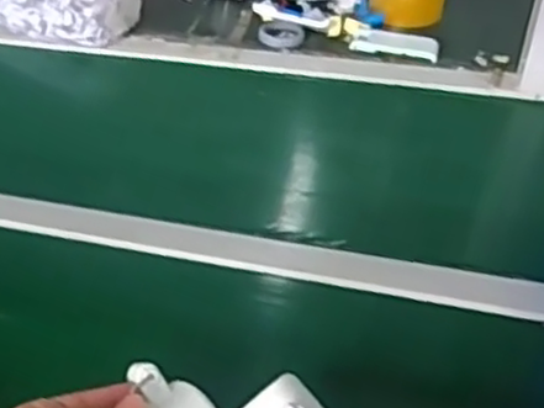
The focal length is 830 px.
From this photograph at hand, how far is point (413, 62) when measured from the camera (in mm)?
1094

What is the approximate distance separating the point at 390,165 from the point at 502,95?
163 millimetres

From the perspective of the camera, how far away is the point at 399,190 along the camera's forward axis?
3.302 feet

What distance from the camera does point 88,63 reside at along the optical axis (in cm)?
116.7

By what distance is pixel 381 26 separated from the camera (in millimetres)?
1163

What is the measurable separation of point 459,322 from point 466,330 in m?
0.01

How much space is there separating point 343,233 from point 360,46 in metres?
0.27

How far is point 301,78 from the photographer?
0.99 meters

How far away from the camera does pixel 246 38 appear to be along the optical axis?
113.8cm

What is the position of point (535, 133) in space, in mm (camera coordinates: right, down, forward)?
(319, -91, 1099)

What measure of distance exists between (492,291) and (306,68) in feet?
1.30

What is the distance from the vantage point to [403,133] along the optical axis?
0.99 meters

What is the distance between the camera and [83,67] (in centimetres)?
116.7

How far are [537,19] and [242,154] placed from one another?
0.36 m

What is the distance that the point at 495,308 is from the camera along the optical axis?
0.78 meters

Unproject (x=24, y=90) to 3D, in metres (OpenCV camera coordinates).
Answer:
(-0.382, -0.176, 1.223)

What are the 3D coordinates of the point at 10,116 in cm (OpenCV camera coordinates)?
(-42.9, -14.4, 129.9)
